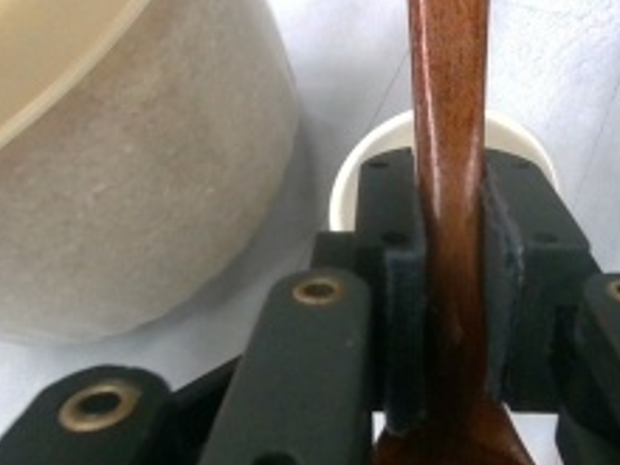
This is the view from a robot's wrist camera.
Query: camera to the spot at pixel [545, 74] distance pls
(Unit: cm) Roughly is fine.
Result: 25
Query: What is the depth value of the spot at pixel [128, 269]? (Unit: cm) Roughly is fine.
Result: 20
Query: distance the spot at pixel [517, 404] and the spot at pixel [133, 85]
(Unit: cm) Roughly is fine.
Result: 12
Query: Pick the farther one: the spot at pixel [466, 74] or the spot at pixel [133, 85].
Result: spot at pixel [133, 85]
